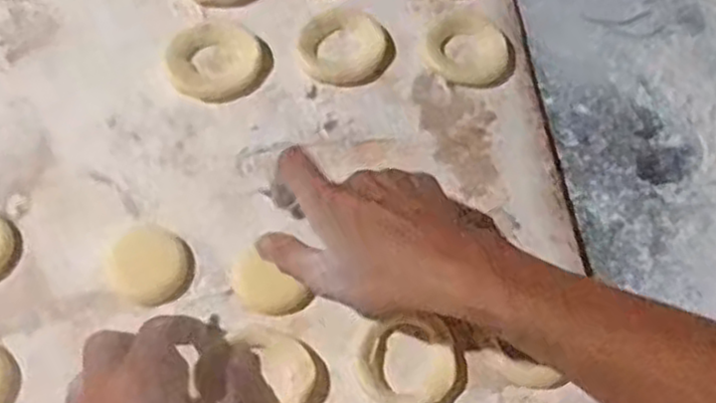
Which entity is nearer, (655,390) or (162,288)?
(655,390)

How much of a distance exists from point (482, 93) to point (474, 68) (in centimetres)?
2.1

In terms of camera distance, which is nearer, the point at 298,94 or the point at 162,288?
the point at 162,288

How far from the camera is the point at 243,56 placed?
515mm

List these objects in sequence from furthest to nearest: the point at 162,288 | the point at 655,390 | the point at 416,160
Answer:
the point at 416,160 > the point at 162,288 > the point at 655,390

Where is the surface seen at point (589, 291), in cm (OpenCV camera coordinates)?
(11.7, 4.5, 37.0)

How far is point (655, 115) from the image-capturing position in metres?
0.537

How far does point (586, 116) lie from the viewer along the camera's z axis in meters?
0.533

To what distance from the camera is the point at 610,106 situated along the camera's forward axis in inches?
21.21

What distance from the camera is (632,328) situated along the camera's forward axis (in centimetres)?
34.7

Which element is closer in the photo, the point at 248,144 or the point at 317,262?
the point at 317,262

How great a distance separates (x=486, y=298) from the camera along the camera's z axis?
360 millimetres

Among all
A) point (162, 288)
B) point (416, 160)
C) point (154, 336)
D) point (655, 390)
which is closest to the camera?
point (655, 390)

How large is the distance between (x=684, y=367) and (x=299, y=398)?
20.4cm

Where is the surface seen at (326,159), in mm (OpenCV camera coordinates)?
(-21, -28, 494)

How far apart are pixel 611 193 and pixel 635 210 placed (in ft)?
0.067

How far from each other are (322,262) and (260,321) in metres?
0.064

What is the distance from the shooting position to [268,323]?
44.6 cm

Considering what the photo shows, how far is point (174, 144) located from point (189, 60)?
0.215 feet

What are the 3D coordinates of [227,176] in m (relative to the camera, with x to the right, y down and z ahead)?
(-0.084, -0.016, 0.483)

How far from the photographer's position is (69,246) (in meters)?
0.459

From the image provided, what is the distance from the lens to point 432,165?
0.499m

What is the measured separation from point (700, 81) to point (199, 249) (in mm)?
393
